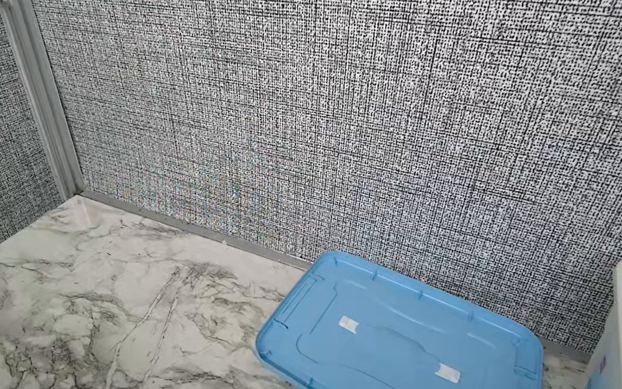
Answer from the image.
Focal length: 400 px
Q1. How much distance separates the camera from the lid near x=400, y=363?
A1. About 527 mm

Q2. How far back from the lens is pixel x=285, y=114?
A2. About 622 mm

Q3. distance camera pixel x=460, y=100
A3. About 521 mm

Q4. Guess how far pixel x=52, y=223 is from the lens.
A4. About 735 mm

Q5. Pixel x=74, y=13 vs pixel x=475, y=106: how much deeper into the scene is the first?
A5. About 155 mm

Q6. What's the distance to pixel x=101, y=273 from the camera position?
A6. About 633 mm

Q7. Along the viewing direction, how far away is pixel x=145, y=258?
A7. About 672 mm

